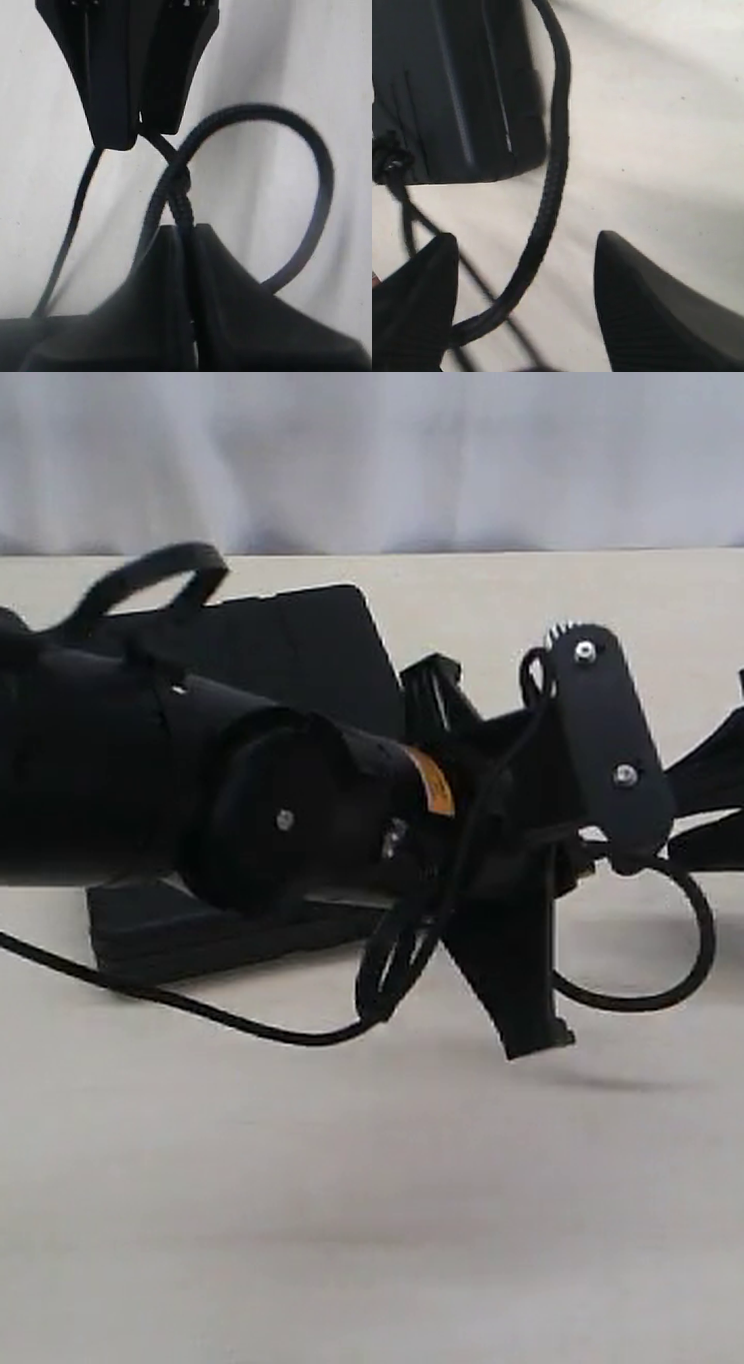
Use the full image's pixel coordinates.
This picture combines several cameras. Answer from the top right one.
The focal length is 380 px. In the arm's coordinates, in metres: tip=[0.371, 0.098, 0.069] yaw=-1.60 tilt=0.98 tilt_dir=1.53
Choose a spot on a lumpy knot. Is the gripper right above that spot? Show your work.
Lumpy knot: at (383, 158)
Spot straight below the gripper: (690, 211)
Error right in the image ≈ -0.218 m
Error up in the image ≈ -0.026 m, after correcting for the viewing angle (in raw pixels, the point is above the landing spot)
Image right, in the arm's axes = (cos(yaw), sin(yaw)) = (cos(-1.60), sin(-1.60)) = (-0.029, -1.000)
Image up, in the arm's axes = (-sin(yaw), cos(yaw)) = (1.000, -0.029)
Move = error right * image right + error up * image up = -0.218 * (-0.029, -1.000) + (-0.026) * (1.000, -0.029) = (-0.020, 0.219) m
Target = tip + move = (0.371, 0.098) + (-0.020, 0.219) = (0.351, 0.317) m
Distance to move = sqrt((-0.020)^2 + 0.219^2) = 0.220 m
Lined up (within 0.02 m)? 0.220 >= 0.02, so no
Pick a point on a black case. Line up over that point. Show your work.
Black case: at (446, 86)
Spot straight below the gripper: (690, 211)
Error right in the image ≈ -0.125 m
Error up in the image ≈ 0.041 m
Image right, in the arm's axes = (cos(yaw), sin(yaw)) = (cos(-1.60), sin(-1.60)) = (-0.029, -1.000)
Image up, in the arm's axes = (-sin(yaw), cos(yaw)) = (1.000, -0.029)
Move = error right * image right + error up * image up = -0.125 * (-0.029, -1.000) + 0.041 * (1.000, -0.029) = (0.045, 0.124) m
Target = tip + move = (0.371, 0.098) + (0.045, 0.124) = (0.416, 0.222) m
Distance to move = sqrt(0.045^2 + 0.124^2) = 0.132 m
Lined up before the move (within 0.02 m)? 0.132 >= 0.02, so no
